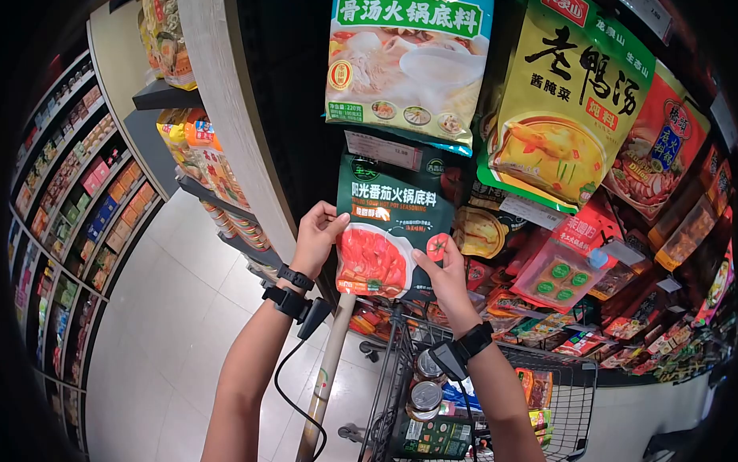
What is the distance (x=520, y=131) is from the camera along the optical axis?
20.1 centimetres

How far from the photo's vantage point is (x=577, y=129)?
0.166 meters

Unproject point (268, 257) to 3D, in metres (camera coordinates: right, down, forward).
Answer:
(-0.338, 0.088, 0.767)

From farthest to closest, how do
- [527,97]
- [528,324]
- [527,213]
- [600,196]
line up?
[528,324], [600,196], [527,213], [527,97]

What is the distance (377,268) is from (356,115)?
0.233m

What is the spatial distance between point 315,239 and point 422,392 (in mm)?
497

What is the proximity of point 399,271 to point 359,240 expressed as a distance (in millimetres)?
78

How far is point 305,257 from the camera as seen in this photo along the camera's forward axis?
0.335 metres

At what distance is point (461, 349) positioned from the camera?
307 millimetres

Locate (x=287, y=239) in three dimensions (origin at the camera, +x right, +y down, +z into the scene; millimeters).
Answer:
(-137, 15, 398)

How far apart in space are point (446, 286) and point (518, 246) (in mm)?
277

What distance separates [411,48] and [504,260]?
563 mm

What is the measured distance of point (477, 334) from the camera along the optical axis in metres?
0.304

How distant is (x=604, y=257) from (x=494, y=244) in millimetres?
259

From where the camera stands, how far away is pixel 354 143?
0.309 m

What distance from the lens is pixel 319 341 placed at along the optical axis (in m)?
1.165

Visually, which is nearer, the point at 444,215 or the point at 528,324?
the point at 444,215

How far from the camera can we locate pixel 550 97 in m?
0.166

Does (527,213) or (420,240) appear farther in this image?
(420,240)

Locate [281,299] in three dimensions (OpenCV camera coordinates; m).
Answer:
(-0.121, 0.092, 0.310)

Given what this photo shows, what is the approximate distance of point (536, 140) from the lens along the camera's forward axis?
19.6 centimetres

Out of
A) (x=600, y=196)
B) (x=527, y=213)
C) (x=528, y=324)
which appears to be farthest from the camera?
(x=528, y=324)
